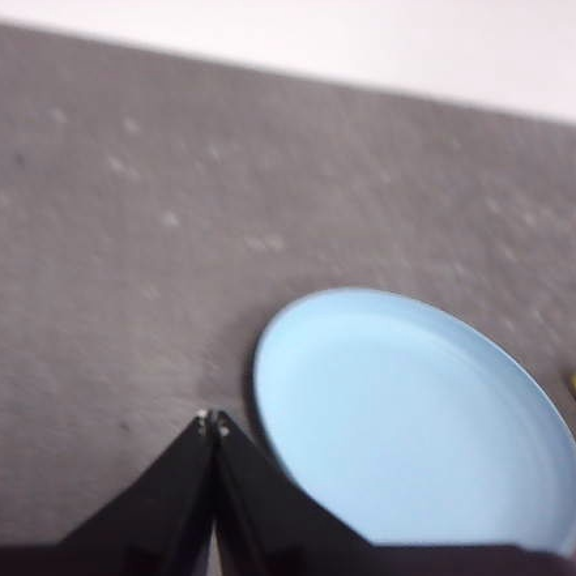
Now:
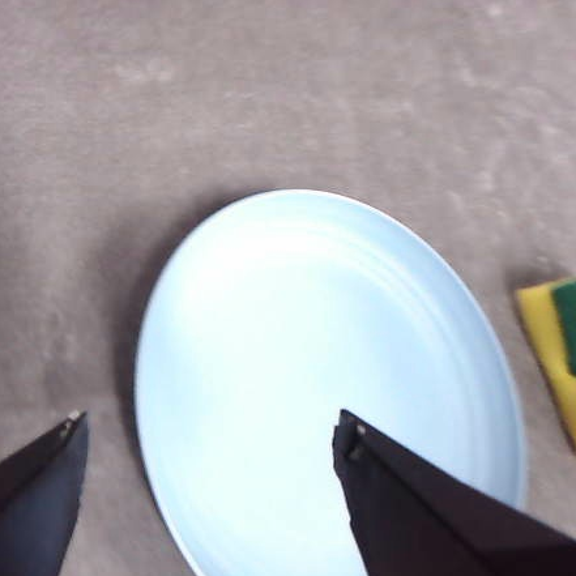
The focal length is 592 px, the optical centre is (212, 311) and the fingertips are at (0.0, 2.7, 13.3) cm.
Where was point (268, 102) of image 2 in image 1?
[348, 260]
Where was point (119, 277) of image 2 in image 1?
[246, 338]
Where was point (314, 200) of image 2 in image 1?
[374, 297]
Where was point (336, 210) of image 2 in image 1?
[390, 305]
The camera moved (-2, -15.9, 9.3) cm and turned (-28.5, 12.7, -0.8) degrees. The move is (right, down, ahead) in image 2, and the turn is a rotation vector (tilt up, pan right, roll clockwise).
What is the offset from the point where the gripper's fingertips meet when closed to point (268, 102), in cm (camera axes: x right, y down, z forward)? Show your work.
Match in image 1: (348, 260)
Lens distortion: small
Without the rotation = (348, 260) rotated by (28.5, -12.7, 0.8) degrees = (227, -73)
Disparity in y = -73 − 102 = -175 px
Pixels from centre = -73 − 311 = -384 px
Depth = (focal length × move down − pixels from centre × move ahead) / disparity = (592 × (-15.9) − (-384) × 9.3) / (-175) = (-9412.8 − (-3571.2)) / (-175) = -5841.6 / (-175) = 33.4 cm
Right of the camera = (x − centre x) × depth / focal length = (268 − 212) × 33.4 / 592 = 3.2 cm
Down from the camera = (y − centre y) × depth / focal length = (102 − 311) × 33.4 / 592 = -11.8 cm
From the fingertips = (right, down, depth) − fingertips = (3.2, -11.8, 33.4) − (0.0, 2.7, 13.3) = (3.2, -14.5, 20.1) cm
Between the fingers? no
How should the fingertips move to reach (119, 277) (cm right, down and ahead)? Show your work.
Match in image 1: (246, 338)
Lens distortion: small
Without the rotation = (246, 338) rotated by (28.5, -12.7, 0.8) degrees = (109, 20)
Disparity in y = 20 − 277 = -257 px
Pixels from centre = 20 − 311 = -291 px
Depth = (focal length × move down − pixels from centre × move ahead) / disparity = (592 × (-15.9) − (-291) × 9.3) / (-257) = (-9412.8 − (-2706.3)) / (-257) = -6706.5 / (-257) = 26.1 cm
Right of the camera = (x − centre x) × depth / focal length = (119 − 212) × 26.1 / 592 = -4.1 cm
Down from the camera = (y − centre y) × depth / focal length = (277 − 311) × 26.1 / 592 = -1.5 cm
From the fingertips = (right, down, depth) − fingertips = (-4.1, -1.5, 26.1) − (0.0, 2.7, 13.3) = (-4.1, -4.2, 12.8) cm
Between the fingers? no
